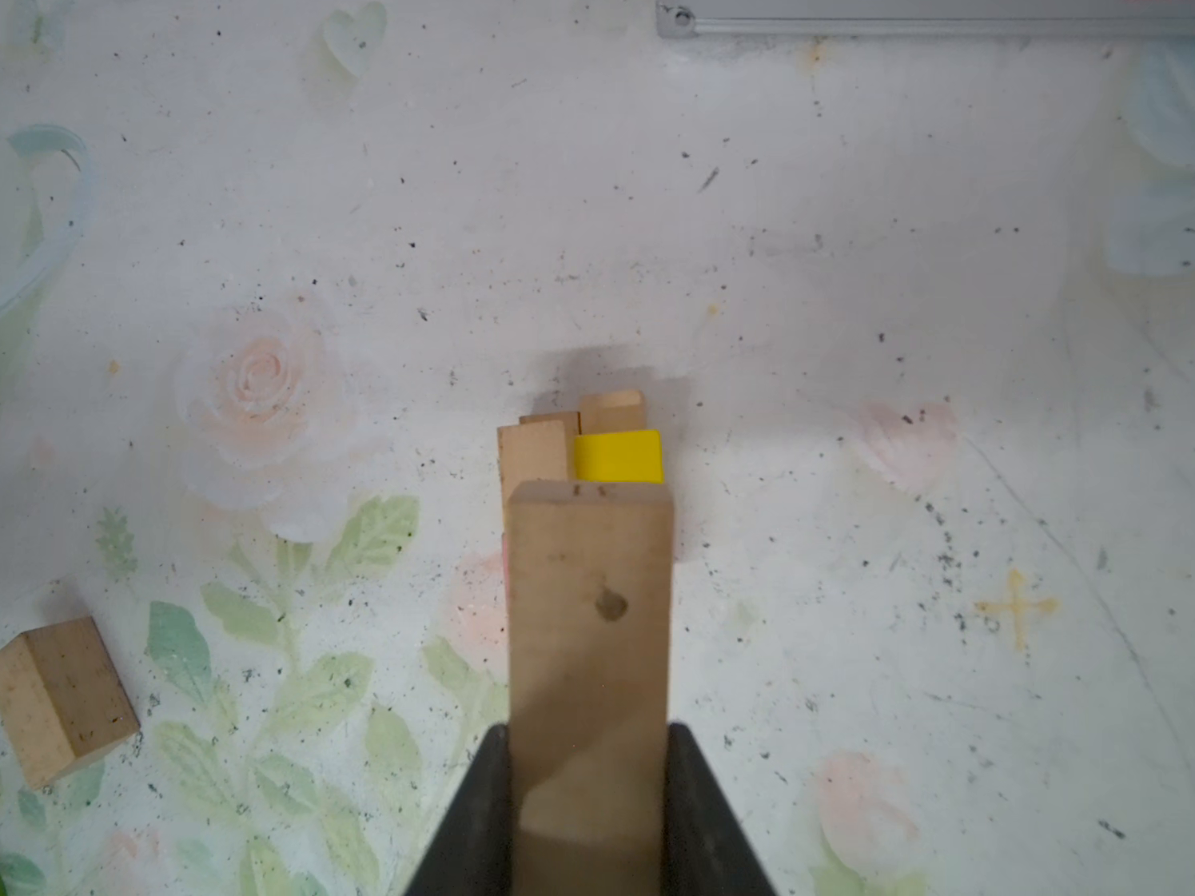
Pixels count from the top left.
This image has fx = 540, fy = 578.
the tan block near (61, 701) size along longest axis = 62 mm
